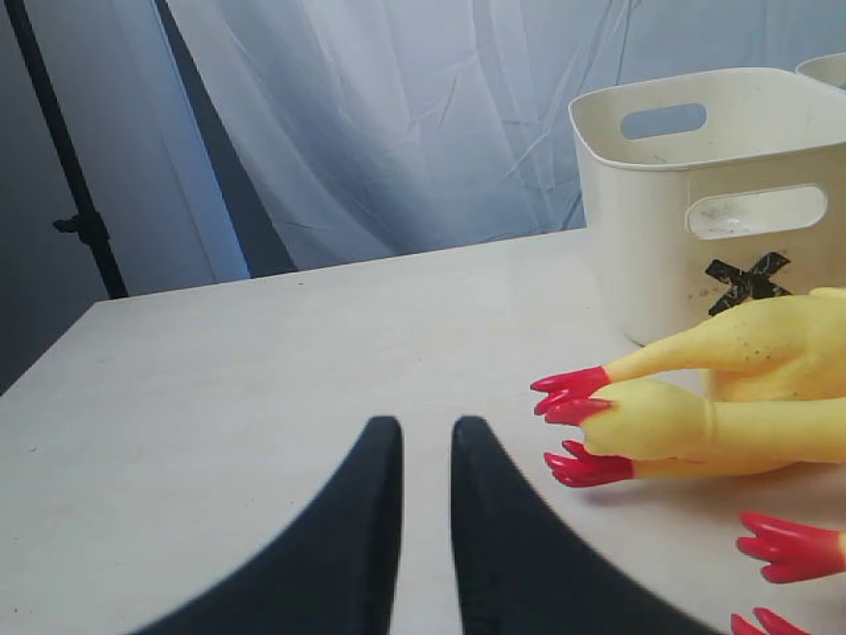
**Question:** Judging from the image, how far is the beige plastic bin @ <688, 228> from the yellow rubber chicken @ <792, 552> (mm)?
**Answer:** 215

